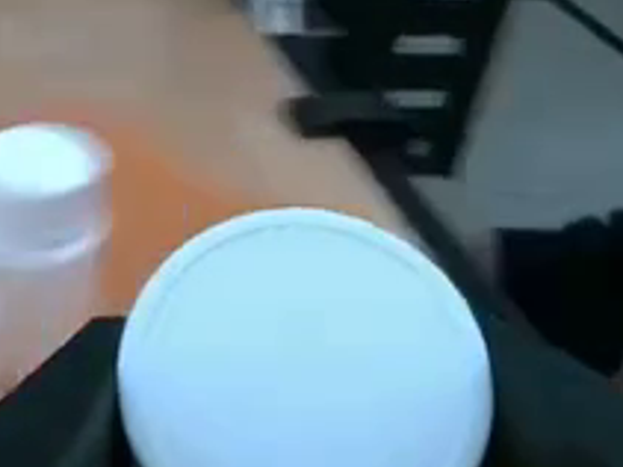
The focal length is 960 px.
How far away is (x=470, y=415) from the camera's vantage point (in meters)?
0.09

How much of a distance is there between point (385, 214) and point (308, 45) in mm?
147

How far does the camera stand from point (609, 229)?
2.525 feet

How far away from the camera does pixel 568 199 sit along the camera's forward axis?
6.021 ft

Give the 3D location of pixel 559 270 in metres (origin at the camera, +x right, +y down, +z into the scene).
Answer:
(0.180, 0.026, 0.736)

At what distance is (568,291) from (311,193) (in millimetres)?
384

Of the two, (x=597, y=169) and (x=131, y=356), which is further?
(x=597, y=169)

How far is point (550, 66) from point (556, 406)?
2300 millimetres

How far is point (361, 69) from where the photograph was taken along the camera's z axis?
641 millimetres

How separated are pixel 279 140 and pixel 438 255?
0.09m

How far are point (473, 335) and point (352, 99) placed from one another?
0.36 meters

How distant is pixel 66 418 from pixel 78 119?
346 millimetres

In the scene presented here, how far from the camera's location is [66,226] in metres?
0.25

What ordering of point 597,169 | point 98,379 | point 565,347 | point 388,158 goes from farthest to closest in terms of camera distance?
1. point 597,169
2. point 565,347
3. point 388,158
4. point 98,379

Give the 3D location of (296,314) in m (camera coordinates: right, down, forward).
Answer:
(-0.002, 0.008, 0.096)

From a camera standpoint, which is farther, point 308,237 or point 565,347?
point 565,347

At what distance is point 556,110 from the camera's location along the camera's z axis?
2.11m

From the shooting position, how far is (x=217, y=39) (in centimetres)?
49.1

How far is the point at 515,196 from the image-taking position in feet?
5.94

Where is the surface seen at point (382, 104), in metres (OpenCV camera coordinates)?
(0.031, -0.060, 0.450)

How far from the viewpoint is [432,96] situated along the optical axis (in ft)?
2.21

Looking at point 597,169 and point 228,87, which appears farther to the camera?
point 597,169

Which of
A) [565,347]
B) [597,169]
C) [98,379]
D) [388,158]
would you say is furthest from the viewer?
[597,169]
